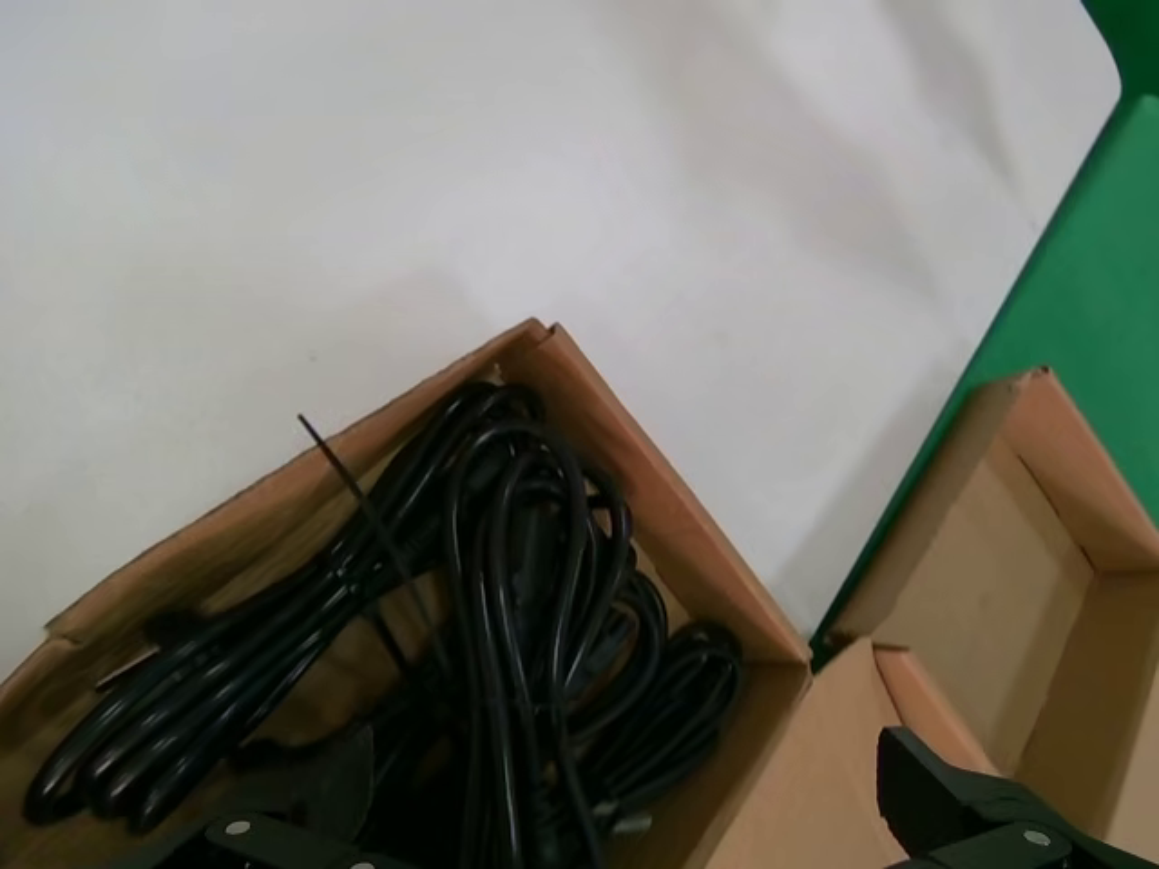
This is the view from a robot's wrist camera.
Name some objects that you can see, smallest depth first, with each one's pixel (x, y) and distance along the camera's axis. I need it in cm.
brown cardboard box: [216, 562]; 22.7 cm
black cable bundle: [558, 701]; 23.6 cm
brown cardboard box: [814, 804]; 31.9 cm
brown cardboard box: [1022, 569]; 47.8 cm

